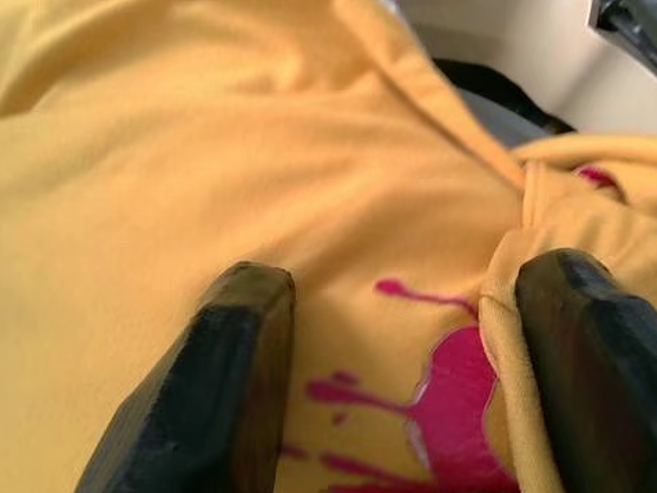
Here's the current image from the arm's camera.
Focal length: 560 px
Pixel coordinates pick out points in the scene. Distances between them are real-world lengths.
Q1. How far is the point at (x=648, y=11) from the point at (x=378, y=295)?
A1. Just about 403 mm.

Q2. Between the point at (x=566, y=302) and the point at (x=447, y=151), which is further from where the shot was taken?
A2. That's the point at (x=447, y=151).

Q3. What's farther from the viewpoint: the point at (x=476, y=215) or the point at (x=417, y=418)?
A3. The point at (x=476, y=215), by depth.

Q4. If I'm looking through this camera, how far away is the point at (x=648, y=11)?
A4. Estimated at 393 mm.

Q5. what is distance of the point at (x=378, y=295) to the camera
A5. About 110 mm from the camera.

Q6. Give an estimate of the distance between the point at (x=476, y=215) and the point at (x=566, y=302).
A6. About 48 mm, straight-line.

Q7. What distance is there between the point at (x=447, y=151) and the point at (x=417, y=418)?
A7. About 67 mm apart.

